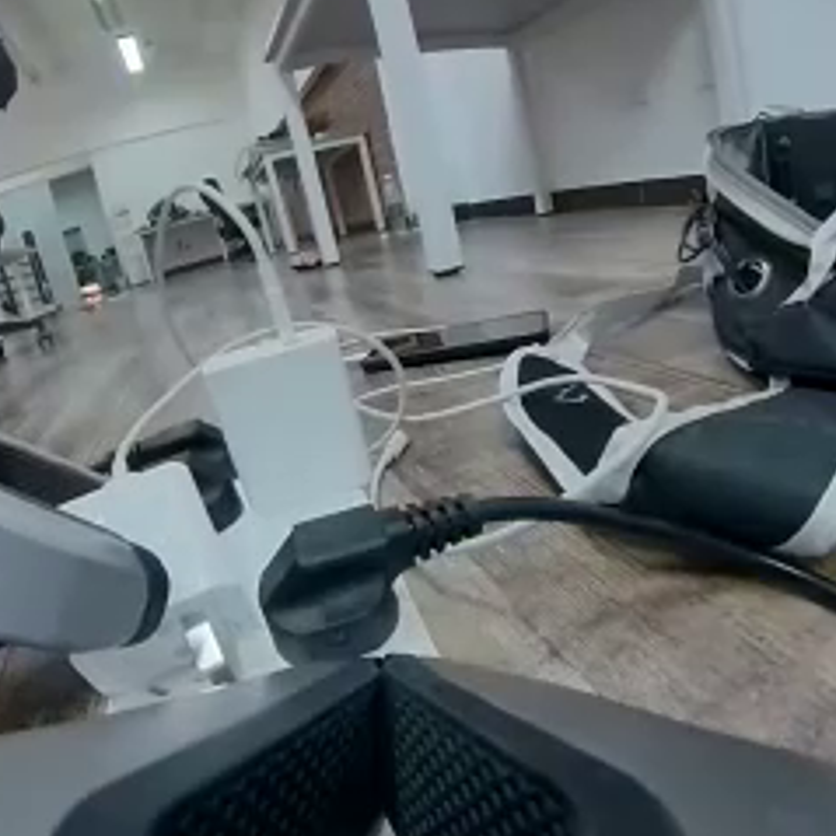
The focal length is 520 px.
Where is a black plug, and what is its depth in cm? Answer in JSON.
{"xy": [330, 582], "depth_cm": 12.6}
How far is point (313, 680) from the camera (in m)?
0.098
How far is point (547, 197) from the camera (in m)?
2.048
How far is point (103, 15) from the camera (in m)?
4.206
